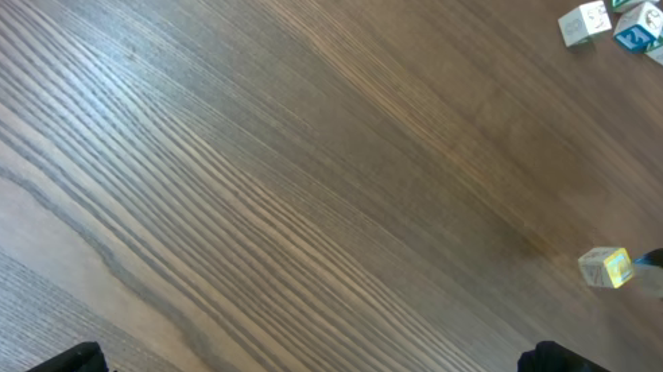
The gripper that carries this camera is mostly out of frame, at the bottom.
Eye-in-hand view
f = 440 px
Q: How far across, left or right, is the yellow-edged cube at x=607, y=267 from the jaws?
A: right: 26 centimeters
Q: Give me the range from the camera to the yellow-edged cube at x=607, y=267.
A: 40 centimeters
